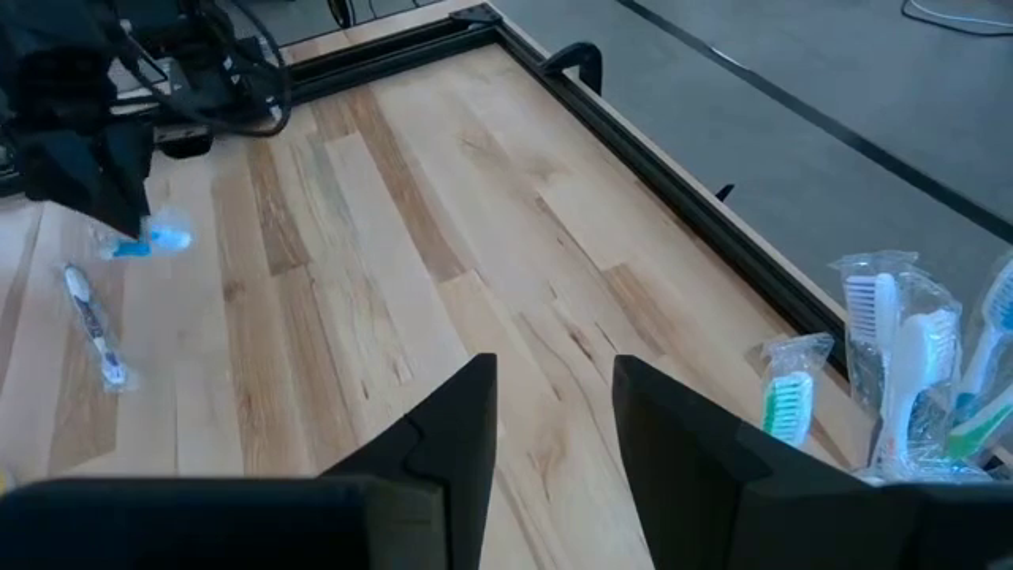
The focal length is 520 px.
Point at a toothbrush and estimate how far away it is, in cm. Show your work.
Pixel: (789, 390)
Endpoints: (764, 406), (811, 410)
Apparent size = √((811 - 764)² + (410 - 406)²) = 47 px
Real size ≈ 1.7 cm
Depth = focal length · real size / apparent size = 520 · 1.7 / 47 = 18.8 cm
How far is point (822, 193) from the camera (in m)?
1.653
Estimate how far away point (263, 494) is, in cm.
3.5
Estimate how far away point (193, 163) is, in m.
0.591
